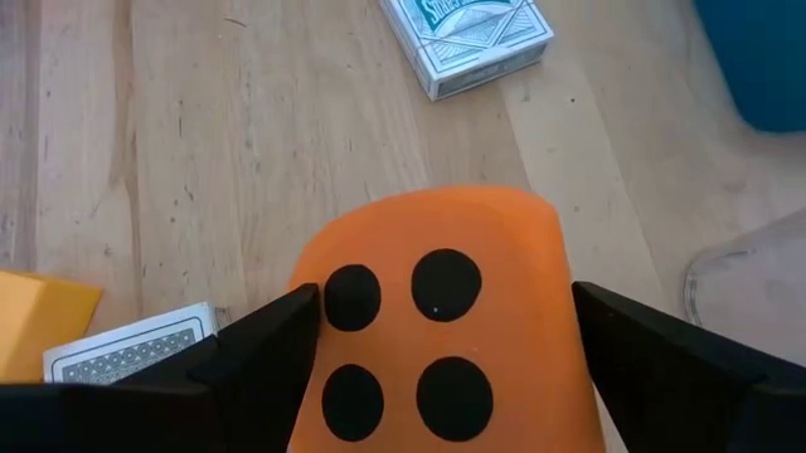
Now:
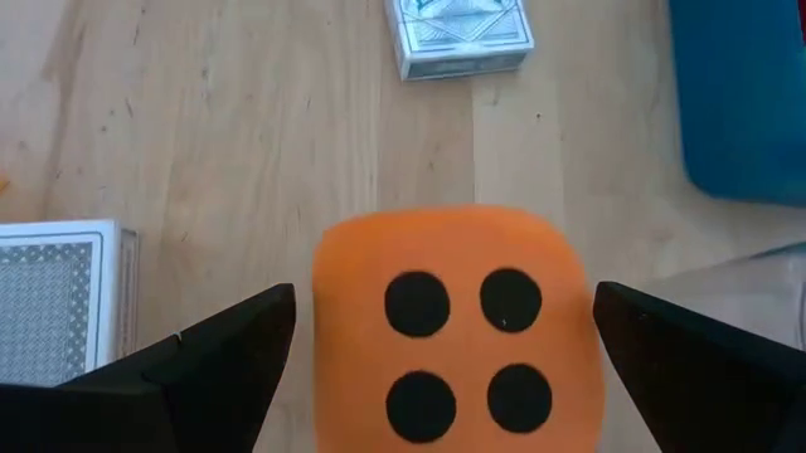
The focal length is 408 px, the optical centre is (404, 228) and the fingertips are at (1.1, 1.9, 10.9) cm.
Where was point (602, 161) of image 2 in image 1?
[651, 128]
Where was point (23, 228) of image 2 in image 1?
[127, 329]
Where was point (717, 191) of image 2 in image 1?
[781, 129]
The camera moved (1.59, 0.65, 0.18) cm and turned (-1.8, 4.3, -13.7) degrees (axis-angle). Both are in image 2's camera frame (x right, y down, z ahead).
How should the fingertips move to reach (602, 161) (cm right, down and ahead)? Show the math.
Same point in image 1: (651, 128)
Lens distortion: small
With the camera's turn undone = (651, 128) rotated by (1.8, -4.3, 13.7) degrees = (630, 175)
Shift in x = 630 − 602 = 28 px
Pixels from centre = 630 − 404 = 226 px
Depth = (focal length × move right − pixels from centre × move ahead) / shift = (408 × 1.59 − 226 × 0.18) / 28 = (648.72 − 40.68) / 28 = 608.04 / 28 = 21.7 cm
Right of the camera = (x − centre x) × depth / focal length = (602 − 404) × 21.7 / 408 = 10.5 cm
Down from the camera = (y − centre y) × depth / focal length = (161 − 228) × 21.7 / 408 = -3.6 cm
From the fingertips = (right, down, depth) − fingertips = (10.5, -3.6, 21.7) − (1.1, 1.9, 10.9) = (9.4, -5.5, 10.8) cm
If I closed now, would that point be between the fingertips? no
